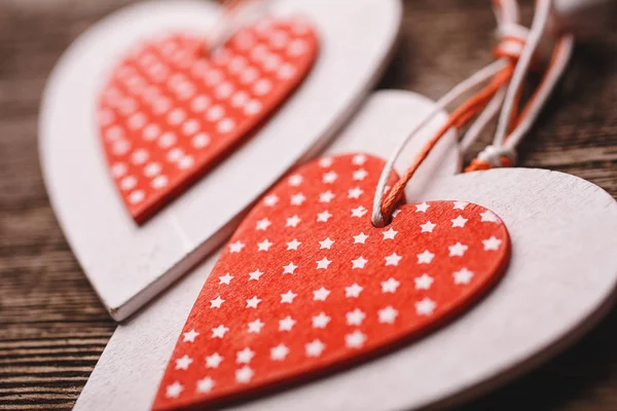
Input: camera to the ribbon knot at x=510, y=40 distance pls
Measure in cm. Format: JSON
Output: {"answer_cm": 13.7}
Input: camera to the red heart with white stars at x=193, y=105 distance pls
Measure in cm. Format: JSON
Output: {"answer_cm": 14.3}
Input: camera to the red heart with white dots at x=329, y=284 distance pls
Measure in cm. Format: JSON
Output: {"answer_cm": 11.4}
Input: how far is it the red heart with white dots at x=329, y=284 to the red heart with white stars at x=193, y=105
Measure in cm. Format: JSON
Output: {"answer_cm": 4.5}
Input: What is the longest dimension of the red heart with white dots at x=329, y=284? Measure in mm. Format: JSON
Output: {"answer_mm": 48}
